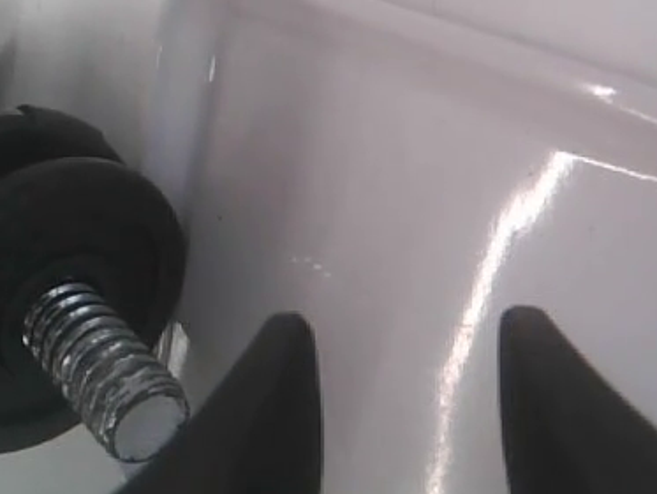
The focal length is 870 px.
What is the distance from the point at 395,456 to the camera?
0.239 metres

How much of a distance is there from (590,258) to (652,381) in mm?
30

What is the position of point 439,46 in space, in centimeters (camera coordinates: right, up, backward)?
(2.9, 5.2, -22.4)

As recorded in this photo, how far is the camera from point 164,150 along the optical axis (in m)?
0.298

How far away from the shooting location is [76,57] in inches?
13.14

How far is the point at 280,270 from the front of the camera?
26.8 centimetres

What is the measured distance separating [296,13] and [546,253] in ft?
0.350

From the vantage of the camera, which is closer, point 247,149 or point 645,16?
point 645,16

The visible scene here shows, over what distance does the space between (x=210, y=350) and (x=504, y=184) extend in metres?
0.128

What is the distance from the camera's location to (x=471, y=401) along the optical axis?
0.725 feet

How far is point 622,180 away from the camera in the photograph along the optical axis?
0.624 ft

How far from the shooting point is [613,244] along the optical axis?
0.193m

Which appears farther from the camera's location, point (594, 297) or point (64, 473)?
point (64, 473)

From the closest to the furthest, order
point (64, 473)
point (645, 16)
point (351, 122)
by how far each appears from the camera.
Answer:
point (645, 16)
point (351, 122)
point (64, 473)

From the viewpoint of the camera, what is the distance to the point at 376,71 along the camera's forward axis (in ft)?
0.781

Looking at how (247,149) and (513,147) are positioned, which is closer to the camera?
(513,147)

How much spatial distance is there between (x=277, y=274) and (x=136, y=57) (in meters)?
0.097

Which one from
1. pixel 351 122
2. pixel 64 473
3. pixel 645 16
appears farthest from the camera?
pixel 64 473

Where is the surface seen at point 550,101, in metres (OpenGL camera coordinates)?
(0.053, 0.034, -0.202)

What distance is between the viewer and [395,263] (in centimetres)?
23.5

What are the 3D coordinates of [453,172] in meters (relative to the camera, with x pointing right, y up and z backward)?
(0.032, 0.019, -0.219)

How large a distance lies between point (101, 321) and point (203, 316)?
58mm

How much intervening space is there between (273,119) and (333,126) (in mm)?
26
